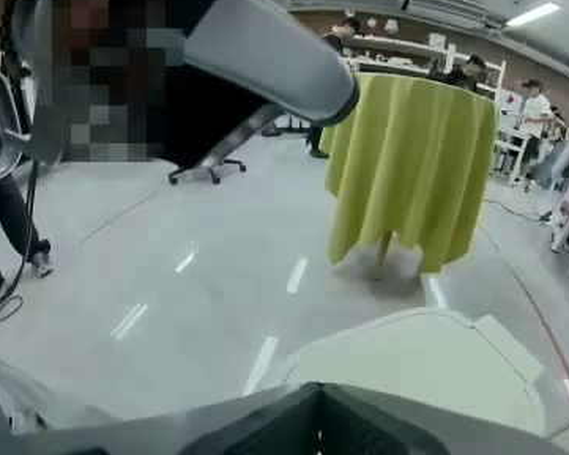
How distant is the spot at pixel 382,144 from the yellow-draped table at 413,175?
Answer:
13.8 centimetres
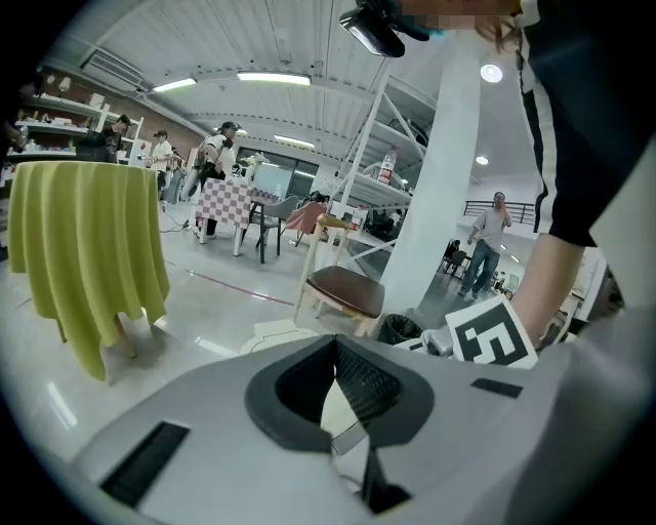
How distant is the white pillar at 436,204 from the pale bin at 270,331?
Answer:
106.4 centimetres
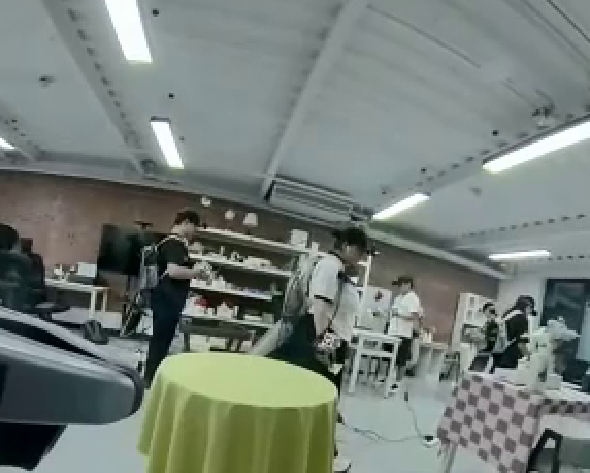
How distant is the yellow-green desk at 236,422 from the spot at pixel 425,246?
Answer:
507.0 centimetres
